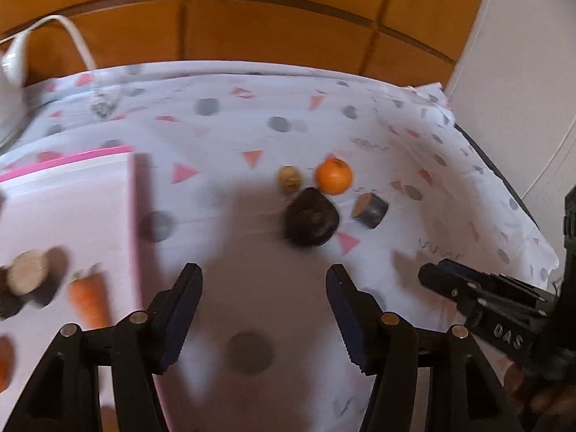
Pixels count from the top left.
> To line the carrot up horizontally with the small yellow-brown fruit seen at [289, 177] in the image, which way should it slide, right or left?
right
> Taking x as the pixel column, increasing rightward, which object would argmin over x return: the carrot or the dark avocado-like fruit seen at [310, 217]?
the carrot
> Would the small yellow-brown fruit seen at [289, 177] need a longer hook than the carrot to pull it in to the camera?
yes
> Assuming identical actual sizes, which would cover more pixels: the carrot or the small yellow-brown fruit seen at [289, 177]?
the carrot
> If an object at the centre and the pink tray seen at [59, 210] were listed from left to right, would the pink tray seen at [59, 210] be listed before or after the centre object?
before
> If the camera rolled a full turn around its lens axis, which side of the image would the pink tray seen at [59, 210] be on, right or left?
left
